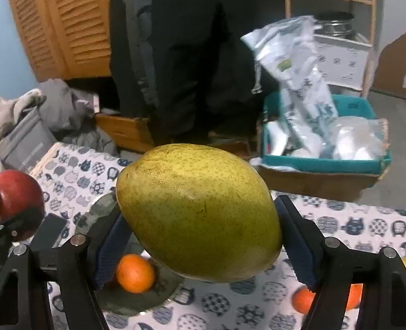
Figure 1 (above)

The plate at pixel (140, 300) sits 11.8 in from the camera.
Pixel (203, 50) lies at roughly 19.1 in from the camera.
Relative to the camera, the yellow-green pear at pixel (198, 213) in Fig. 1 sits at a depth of 3.2 in.
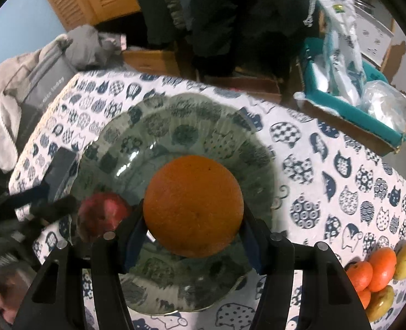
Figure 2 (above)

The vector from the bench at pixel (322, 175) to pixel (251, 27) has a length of 16.7 in.
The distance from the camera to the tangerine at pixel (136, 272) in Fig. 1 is 11.2 in.
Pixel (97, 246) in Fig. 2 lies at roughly 2.4 in from the camera.
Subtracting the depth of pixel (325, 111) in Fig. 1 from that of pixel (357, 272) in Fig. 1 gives -17.7 in.
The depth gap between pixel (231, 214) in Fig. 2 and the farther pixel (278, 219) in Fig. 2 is 2.6 in.
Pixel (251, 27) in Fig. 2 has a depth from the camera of 13.4 in.
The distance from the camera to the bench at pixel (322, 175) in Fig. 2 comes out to 6.4 in.
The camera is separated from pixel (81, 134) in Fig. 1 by 34.7 in.
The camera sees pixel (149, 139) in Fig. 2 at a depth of 9.4 in.
